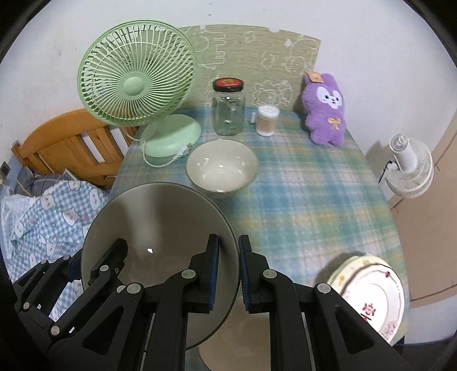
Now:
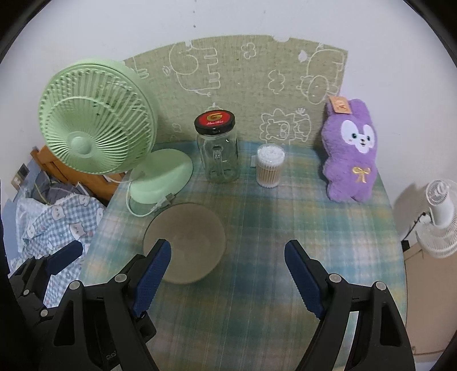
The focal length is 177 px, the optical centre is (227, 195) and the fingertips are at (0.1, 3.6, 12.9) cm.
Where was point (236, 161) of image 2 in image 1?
[242, 116]
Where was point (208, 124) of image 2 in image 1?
[225, 85]
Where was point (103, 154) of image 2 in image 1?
[151, 95]
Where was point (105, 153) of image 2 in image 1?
[153, 95]
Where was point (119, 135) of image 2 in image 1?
[172, 78]
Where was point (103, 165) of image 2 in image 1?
[145, 108]
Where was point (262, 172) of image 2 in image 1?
[263, 123]
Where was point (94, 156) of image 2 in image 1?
[142, 98]
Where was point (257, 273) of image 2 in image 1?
[277, 192]
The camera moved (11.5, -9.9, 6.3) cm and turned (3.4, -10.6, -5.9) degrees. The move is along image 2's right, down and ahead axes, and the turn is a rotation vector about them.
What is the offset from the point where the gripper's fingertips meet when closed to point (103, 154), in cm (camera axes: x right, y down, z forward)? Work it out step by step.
Same point in image 1: (151, 95)
Lens distortion: too large to triangulate
Depth by eye ≈ 20.1 cm
Right of the camera ≈ -17.7 cm
Down from the camera ≈ -5.9 cm
From the fingertips = (right, down, depth) − fingertips = (-17.7, -5.9, 20.1) − (0.1, 3.6, 12.9) = (-17.8, -9.5, 7.2) cm
Is that point where the fingertips would close? no
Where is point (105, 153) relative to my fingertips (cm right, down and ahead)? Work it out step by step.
Same point in image 1: (153, 95)
Lens distortion: too large to triangulate
Depth by eye ≈ 20.2 cm
Right of the camera ≈ -17.4 cm
Down from the camera ≈ -5.9 cm
From the fingertips = (right, down, depth) − fingertips = (-17.4, -5.9, 20.2) − (0.1, 3.6, 12.9) = (-17.5, -9.5, 7.3) cm
Is that point where the fingertips would close? no
